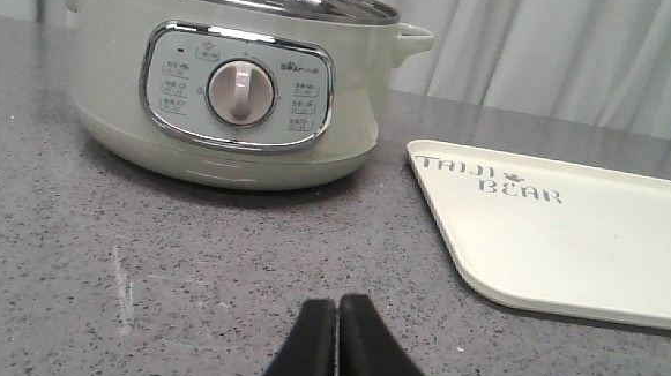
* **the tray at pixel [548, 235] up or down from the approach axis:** Down
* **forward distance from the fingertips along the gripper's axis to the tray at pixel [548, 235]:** 296 millimetres
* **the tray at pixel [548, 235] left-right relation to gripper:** Right
